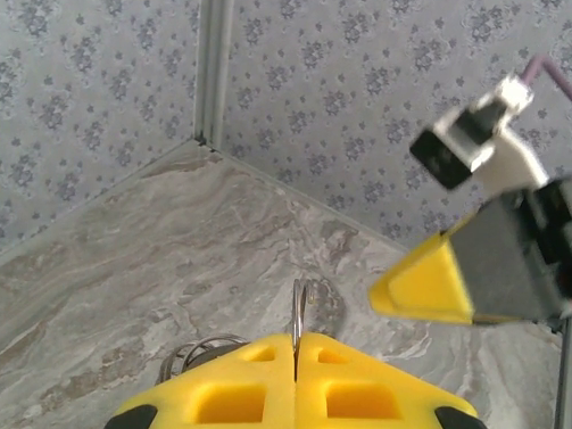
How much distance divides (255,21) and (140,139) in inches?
11.11

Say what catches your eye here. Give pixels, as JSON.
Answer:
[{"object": "thin silvery keyring", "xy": [298, 313]}]

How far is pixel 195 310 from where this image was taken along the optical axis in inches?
23.55

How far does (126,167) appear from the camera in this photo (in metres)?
0.776

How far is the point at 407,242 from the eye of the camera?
32.39 inches

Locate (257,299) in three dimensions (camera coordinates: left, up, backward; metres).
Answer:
(0.039, -0.118, -0.627)

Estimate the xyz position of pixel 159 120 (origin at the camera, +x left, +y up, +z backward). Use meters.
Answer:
(0.226, 0.169, -0.792)

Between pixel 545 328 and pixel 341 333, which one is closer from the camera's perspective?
pixel 341 333

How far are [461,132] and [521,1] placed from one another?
40.0 cm

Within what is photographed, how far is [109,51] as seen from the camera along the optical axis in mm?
620

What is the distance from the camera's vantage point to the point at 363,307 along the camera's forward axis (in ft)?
2.124

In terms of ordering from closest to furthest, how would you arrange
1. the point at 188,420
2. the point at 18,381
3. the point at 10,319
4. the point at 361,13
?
the point at 188,420
the point at 18,381
the point at 10,319
the point at 361,13

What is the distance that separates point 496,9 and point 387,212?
37.4cm

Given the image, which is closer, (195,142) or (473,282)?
(473,282)

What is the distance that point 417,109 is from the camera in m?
0.677

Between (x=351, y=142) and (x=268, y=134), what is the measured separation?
0.173 metres

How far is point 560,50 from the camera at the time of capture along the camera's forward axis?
53.9 cm

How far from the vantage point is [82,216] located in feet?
2.238
